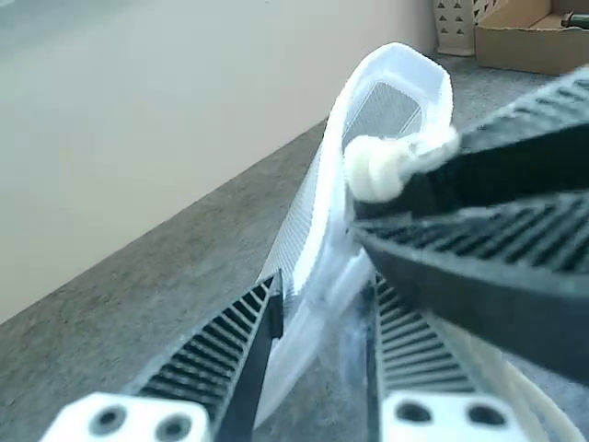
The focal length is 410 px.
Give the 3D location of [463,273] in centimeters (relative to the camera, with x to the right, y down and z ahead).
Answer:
(2.8, 0.9, 6.9)

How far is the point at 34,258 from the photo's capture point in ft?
1.394

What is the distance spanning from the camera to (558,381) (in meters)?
0.226

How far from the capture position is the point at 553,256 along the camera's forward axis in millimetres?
62

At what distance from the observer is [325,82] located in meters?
0.536

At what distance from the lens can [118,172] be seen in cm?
43.6

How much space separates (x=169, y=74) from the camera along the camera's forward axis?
16.79 inches

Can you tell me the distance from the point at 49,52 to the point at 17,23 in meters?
0.031

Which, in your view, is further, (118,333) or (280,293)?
(118,333)

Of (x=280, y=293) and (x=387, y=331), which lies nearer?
(x=387, y=331)

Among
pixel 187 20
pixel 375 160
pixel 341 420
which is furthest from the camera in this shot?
pixel 187 20

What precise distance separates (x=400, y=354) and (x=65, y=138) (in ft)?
1.329

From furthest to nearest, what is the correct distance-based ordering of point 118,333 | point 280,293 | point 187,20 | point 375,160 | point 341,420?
point 187,20
point 118,333
point 341,420
point 280,293
point 375,160

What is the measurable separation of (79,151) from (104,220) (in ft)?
0.258

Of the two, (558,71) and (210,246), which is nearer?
(210,246)

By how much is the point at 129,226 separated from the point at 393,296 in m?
0.416

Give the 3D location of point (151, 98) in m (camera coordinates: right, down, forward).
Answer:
(-0.145, -0.124, 0.426)

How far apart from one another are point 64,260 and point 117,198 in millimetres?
84

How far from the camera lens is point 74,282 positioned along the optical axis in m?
0.446

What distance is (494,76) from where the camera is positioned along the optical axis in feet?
1.713

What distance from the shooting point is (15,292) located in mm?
427

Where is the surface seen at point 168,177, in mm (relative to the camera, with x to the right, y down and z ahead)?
(-140, -48, 468)

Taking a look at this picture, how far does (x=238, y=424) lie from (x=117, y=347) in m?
0.302
